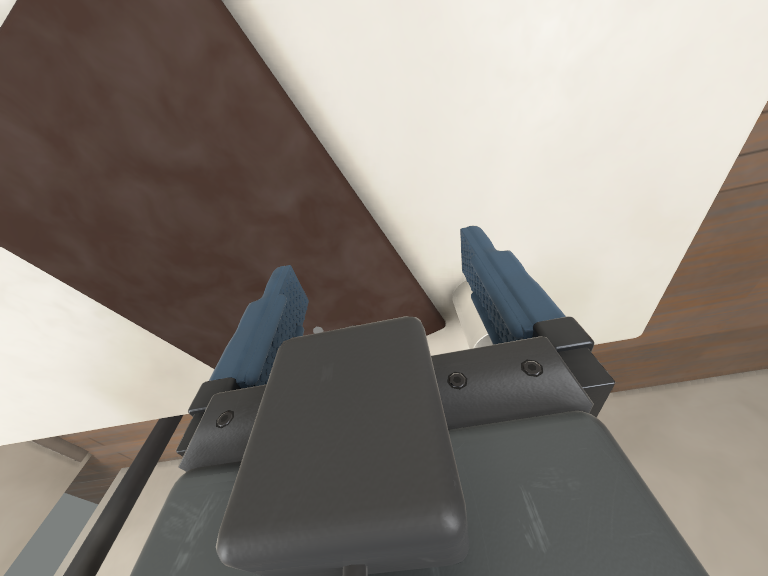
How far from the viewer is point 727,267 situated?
1354 mm

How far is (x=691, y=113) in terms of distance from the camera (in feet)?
0.877

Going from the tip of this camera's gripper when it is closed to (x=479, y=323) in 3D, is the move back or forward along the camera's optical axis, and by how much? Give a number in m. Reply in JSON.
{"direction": "forward", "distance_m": 0.157}

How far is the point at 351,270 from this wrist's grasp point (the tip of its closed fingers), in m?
0.184

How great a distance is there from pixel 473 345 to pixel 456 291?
9.2 cm

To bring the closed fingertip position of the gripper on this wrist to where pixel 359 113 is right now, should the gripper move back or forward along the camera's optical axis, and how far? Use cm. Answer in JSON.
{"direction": "forward", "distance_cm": 9.6}

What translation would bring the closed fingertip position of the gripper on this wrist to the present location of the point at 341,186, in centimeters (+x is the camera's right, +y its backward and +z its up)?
(-4.0, -11.8, 9.1)

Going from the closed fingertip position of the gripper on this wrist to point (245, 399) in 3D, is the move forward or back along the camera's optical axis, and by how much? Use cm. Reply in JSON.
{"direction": "back", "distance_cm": 8.3}

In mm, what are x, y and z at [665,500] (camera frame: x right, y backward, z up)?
(1581, -1532, -1194)

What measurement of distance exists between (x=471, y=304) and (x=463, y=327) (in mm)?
31

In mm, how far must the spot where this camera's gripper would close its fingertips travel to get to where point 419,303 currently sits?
227

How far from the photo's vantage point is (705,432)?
5.671 ft

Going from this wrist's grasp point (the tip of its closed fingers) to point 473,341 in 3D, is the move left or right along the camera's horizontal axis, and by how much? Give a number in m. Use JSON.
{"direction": "right", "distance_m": 0.106}

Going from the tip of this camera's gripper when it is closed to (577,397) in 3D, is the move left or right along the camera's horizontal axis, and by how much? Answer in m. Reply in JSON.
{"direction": "right", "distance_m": 0.044}

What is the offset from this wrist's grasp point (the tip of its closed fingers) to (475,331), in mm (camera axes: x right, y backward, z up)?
(109, -157, -62)

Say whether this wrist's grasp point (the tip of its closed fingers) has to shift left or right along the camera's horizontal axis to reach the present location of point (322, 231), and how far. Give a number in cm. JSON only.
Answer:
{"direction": "left", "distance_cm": 6.5}

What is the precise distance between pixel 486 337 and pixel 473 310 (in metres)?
0.061

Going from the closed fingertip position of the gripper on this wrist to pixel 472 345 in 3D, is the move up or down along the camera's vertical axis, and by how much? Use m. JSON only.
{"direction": "down", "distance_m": 0.078}

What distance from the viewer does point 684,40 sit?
23.3 cm

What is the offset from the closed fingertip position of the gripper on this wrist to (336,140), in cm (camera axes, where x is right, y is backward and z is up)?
(-4.3, -10.8, 13.2)
